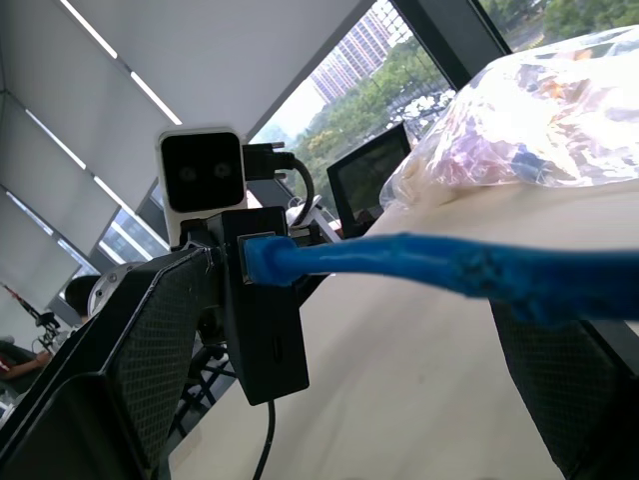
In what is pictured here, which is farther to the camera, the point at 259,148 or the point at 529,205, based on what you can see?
the point at 529,205

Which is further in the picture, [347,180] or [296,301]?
[347,180]

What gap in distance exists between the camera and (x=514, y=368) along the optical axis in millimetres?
87

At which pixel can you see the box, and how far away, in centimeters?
(264, 321), 12.7 centimeters

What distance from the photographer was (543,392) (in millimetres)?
77

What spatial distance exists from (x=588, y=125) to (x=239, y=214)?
0.378 meters

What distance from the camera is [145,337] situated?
6.6 centimetres

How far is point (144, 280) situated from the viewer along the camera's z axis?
0.074 m

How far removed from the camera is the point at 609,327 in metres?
0.064

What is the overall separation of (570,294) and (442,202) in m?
0.487

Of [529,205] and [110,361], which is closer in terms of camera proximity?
[110,361]

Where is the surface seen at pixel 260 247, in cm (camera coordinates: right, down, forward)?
(-1.4, 0.2, 10.4)

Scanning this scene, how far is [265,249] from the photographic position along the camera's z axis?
10.3 cm

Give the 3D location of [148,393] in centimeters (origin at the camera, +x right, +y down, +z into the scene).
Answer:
(-2.8, 2.6, 6.6)

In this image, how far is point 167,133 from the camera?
19.0 centimetres

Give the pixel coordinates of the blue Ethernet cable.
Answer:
(419, 262)

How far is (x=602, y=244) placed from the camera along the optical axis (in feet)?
0.900

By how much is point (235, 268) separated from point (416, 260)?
0.245 feet

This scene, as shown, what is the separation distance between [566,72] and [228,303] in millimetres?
474
